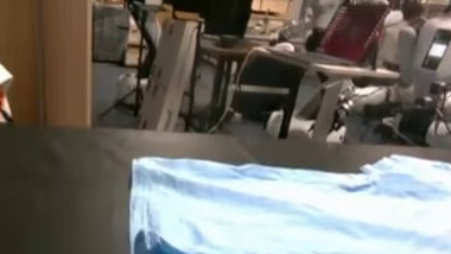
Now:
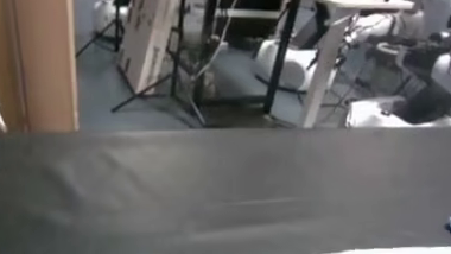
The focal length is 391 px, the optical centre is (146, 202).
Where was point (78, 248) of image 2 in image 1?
[55, 186]
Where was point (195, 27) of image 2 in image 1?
[205, 98]
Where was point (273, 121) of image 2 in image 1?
hidden
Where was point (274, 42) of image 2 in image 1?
[281, 111]
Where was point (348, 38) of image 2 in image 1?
[345, 105]
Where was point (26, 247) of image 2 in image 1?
[15, 182]
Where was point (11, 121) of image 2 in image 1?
hidden
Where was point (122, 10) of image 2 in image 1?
[143, 81]
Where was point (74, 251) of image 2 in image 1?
[51, 187]
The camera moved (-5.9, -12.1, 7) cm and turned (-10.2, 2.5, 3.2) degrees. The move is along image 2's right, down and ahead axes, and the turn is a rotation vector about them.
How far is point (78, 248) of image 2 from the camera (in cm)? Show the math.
Match in image 1: (55, 186)
Lens distortion: small
Corrected for the turn = (55, 186) rotated by (10.2, -2.5, -3.2) degrees = (32, 120)
Shift in y = 120 - 248 = -128 px
Pixels from centre = 120 - 202 = -82 px
Depth = (focal length * move down - pixels from centre * move ahead) / shift = (391 * (-12.1) - (-82) * 7) / (-128) = (-4731.1 - (-574)) / (-128) = -4157.1 / (-128) = 32.5 cm
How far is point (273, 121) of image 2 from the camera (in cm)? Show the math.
Match in image 1: hidden, so can't triangulate
Depth by eye ~ 238.8 cm
